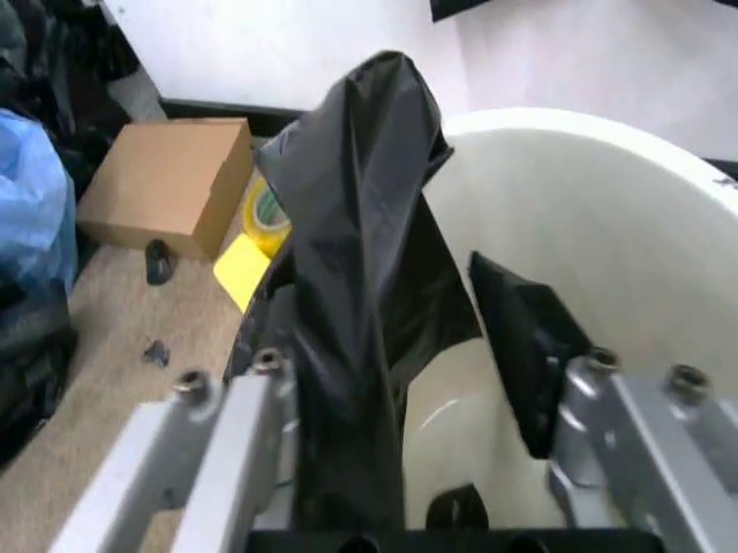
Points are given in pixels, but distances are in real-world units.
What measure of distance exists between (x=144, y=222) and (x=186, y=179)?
8.4 centimetres

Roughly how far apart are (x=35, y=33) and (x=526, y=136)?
38.77 inches

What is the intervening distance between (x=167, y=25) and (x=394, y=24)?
16.04 inches

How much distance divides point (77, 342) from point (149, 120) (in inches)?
14.62

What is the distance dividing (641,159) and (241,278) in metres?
0.474

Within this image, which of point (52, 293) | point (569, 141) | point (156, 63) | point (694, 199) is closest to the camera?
point (694, 199)

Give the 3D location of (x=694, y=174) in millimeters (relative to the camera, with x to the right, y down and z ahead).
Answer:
(144, -34, 162)

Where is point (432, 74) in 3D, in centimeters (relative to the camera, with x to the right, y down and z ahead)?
(8.6, -19.5, 47.4)

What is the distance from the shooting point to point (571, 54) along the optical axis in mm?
389

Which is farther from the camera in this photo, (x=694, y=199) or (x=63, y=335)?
(x=63, y=335)

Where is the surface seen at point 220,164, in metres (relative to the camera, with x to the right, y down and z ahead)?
(-0.234, -0.141, 0.610)

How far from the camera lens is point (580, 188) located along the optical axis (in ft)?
0.677

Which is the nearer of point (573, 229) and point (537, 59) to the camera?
point (573, 229)

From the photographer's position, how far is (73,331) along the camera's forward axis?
0.586m

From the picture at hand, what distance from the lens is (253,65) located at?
598 mm

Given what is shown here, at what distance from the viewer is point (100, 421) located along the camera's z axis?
53.1 cm

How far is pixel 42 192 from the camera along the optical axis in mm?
553

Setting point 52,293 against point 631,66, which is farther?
point 52,293

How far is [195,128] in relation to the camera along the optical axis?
26.32 inches

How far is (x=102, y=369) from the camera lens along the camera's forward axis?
0.569 m

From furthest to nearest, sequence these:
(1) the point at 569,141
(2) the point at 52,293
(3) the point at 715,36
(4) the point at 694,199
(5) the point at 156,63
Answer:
(5) the point at 156,63
(2) the point at 52,293
(3) the point at 715,36
(1) the point at 569,141
(4) the point at 694,199

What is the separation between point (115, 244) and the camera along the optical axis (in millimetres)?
676

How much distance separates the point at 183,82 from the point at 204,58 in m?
0.093
